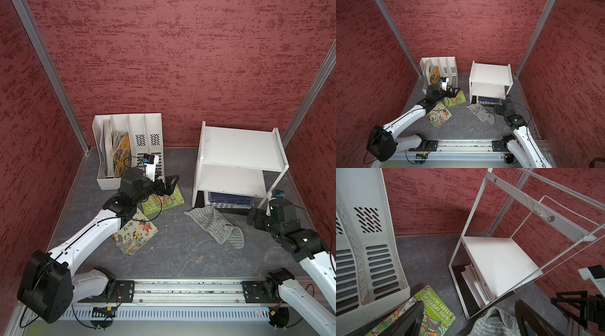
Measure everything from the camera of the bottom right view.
How much left-right adjustment before the fingers are lined up with the bookshelf at (x=500, y=264)?
[A] 100 millimeters to the left
[B] 100 millimeters to the right
B
